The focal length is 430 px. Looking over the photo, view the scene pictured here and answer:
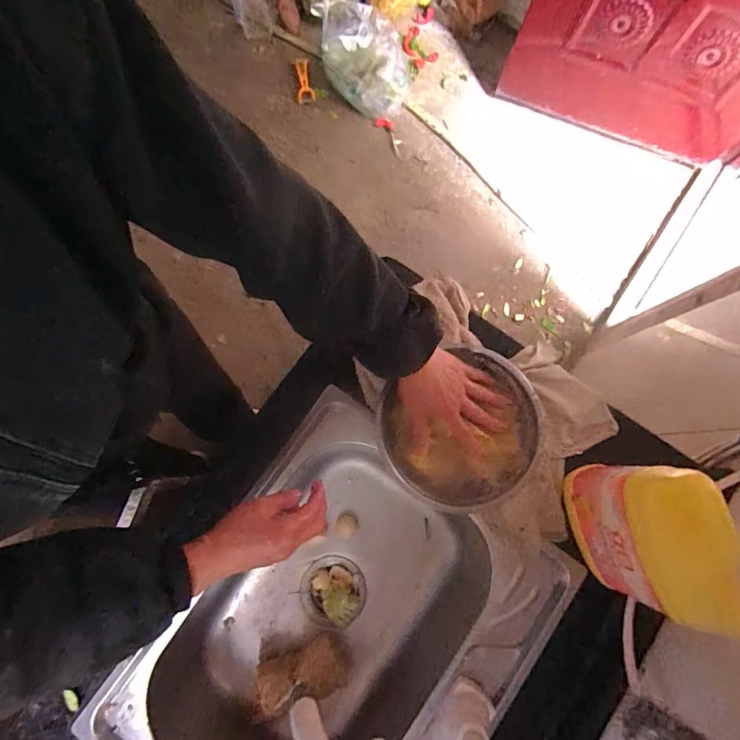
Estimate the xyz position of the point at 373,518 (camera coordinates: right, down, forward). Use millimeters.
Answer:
(9, 336, 967)

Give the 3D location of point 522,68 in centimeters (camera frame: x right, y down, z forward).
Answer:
(51.5, -101.6, 147.0)

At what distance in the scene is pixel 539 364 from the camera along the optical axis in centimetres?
59.4

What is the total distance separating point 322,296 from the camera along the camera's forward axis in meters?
0.407

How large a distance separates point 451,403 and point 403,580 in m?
0.573

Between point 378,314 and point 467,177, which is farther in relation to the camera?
point 467,177

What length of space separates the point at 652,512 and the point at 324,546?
496 millimetres

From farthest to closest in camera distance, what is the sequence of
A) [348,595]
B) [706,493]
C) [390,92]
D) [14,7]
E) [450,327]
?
1. [390,92]
2. [348,595]
3. [450,327]
4. [706,493]
5. [14,7]

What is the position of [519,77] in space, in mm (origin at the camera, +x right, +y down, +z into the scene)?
(504, -987, 1468)

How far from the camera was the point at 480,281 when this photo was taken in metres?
1.411

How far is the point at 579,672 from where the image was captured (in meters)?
0.542

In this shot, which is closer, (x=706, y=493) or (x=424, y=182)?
(x=706, y=493)

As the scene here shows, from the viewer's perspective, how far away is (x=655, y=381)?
1.247 meters

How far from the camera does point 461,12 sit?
1481 millimetres

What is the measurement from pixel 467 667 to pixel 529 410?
0.329 m

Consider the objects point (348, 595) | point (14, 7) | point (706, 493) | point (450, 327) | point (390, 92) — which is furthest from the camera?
point (390, 92)

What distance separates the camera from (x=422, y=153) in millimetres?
1473

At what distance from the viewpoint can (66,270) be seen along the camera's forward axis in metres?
0.243

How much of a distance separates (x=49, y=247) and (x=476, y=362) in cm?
45.0

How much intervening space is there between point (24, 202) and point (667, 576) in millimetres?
559

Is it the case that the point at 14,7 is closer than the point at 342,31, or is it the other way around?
the point at 14,7

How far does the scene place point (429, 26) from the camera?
1.555 metres

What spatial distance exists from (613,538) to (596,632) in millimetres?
188
